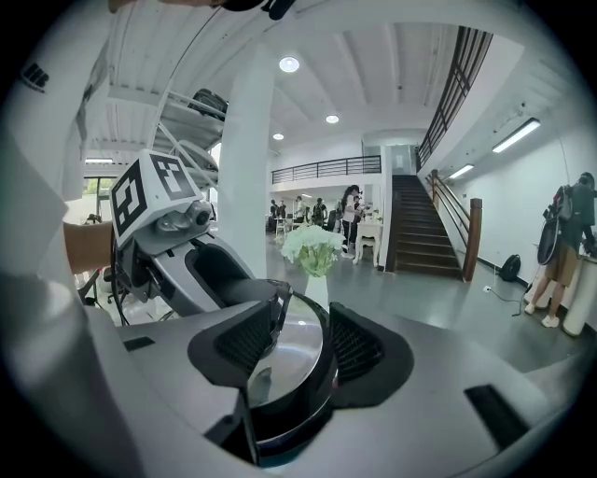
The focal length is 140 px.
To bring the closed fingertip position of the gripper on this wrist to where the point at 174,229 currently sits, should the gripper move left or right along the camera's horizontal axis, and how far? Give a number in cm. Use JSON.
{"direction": "left", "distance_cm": 11.2}

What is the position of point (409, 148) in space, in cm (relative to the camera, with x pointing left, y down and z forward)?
(-502.1, -389.8, 496.4)

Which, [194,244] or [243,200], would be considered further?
[243,200]

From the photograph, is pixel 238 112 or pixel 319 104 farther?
pixel 319 104

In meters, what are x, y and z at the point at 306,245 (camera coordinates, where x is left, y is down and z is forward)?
(-0.016, 0.028, 0.341)

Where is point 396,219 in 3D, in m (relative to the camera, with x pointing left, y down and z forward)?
(-1.521, -0.214, 1.961)

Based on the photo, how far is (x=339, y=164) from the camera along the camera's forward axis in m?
6.266

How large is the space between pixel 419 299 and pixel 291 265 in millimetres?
2061

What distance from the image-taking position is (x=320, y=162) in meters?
6.508

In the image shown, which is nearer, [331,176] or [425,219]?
[425,219]

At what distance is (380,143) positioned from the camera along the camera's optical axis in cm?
540.6

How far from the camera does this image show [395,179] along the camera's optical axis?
4.813 m

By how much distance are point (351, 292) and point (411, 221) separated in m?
2.483

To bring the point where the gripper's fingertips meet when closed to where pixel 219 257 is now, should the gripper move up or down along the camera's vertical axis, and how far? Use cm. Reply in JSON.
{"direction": "up", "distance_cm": 2.3}

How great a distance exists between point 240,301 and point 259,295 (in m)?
0.019

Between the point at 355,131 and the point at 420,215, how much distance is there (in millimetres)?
5249

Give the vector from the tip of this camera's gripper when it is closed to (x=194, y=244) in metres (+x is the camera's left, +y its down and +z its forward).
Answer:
(0.115, -0.041, 0.035)

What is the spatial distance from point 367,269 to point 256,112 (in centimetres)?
255.2

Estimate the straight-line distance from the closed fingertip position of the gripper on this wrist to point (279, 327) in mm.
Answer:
46

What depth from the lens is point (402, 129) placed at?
4644mm

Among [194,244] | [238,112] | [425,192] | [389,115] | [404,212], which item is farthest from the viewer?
[389,115]

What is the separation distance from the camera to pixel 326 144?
6338 mm

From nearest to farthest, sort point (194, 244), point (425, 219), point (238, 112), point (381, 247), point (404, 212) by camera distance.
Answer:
point (194, 244) → point (238, 112) → point (381, 247) → point (425, 219) → point (404, 212)

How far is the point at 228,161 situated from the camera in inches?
30.52

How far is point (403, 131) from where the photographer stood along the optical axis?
4664 millimetres

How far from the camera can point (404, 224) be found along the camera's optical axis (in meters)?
2.794

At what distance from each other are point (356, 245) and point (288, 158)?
6.553m
